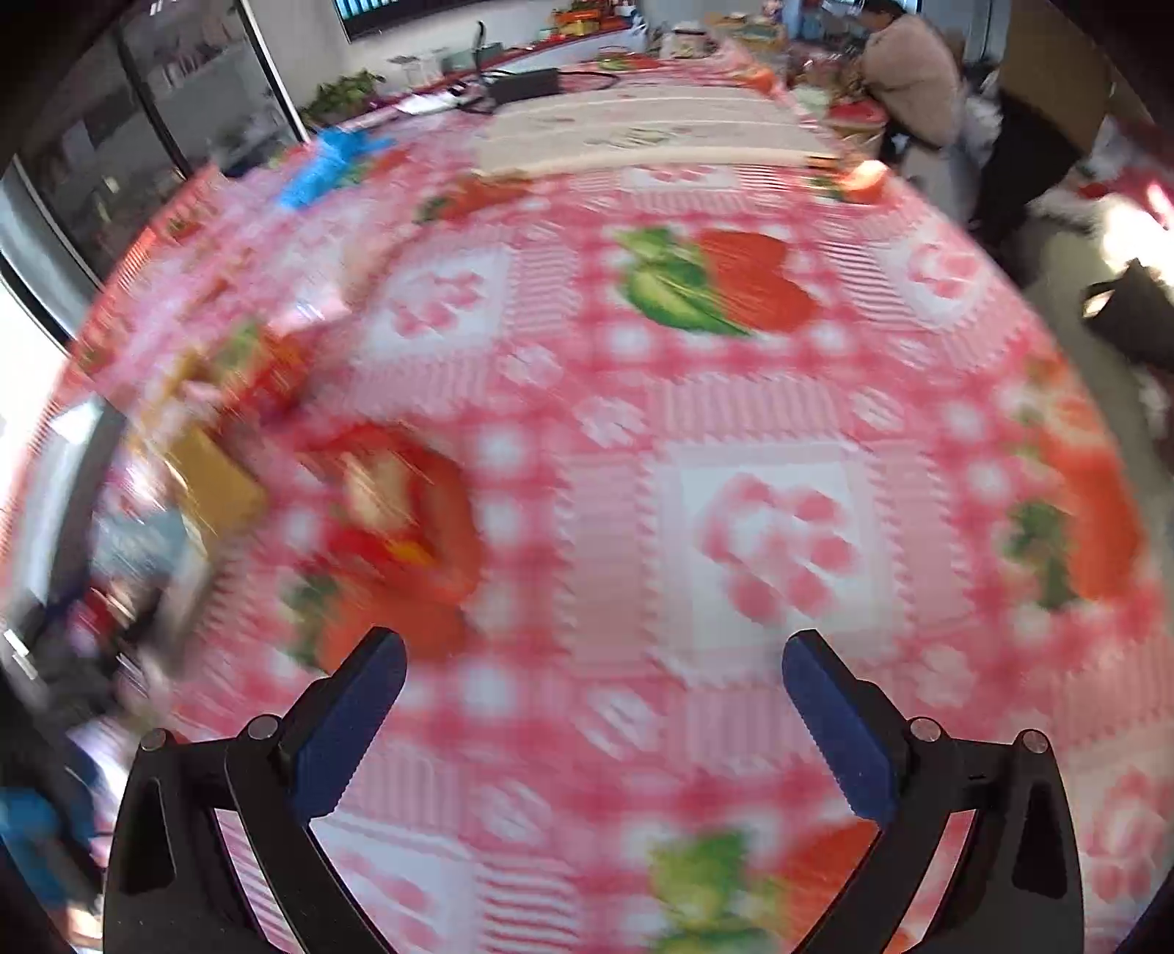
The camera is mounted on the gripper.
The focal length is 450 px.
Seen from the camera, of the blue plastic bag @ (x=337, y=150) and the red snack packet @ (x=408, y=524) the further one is the blue plastic bag.
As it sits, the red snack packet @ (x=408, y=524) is 0.7 inches tall.
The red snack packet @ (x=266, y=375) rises 1.2 inches from the tabletop.
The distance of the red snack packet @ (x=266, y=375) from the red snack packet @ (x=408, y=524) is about 3.9 inches.
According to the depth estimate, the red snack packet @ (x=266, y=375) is 5.8 inches from the camera.
